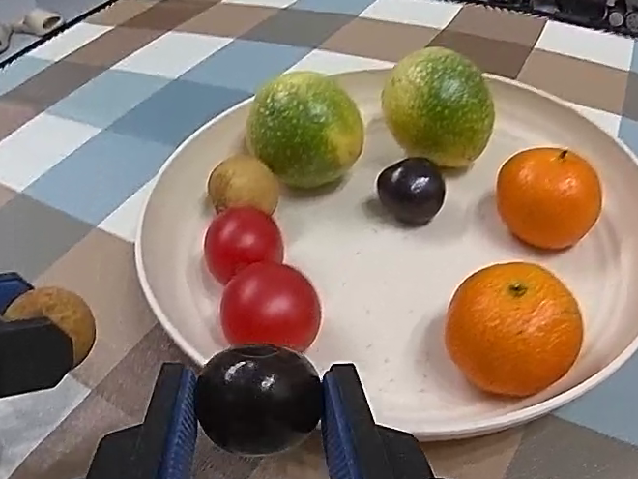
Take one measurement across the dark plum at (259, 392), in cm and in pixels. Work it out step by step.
Physical span ≈ 2.3 cm
Edge pixels: (259, 344), (259, 455)
Span in pixels = 455 − 344 = 111 px
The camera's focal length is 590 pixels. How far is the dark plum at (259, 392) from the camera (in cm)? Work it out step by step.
Distance = focal length × physical span / span in pixels = 590 × 2.3 / 111 = 12.2 cm
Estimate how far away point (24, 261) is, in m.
0.258
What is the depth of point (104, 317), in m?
0.224
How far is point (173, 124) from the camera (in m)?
0.331
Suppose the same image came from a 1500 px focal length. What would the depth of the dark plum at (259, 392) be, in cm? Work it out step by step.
Distance = focal length × physical span / span in pixels = 1500 × 2.3 / 111 = 31.1 cm
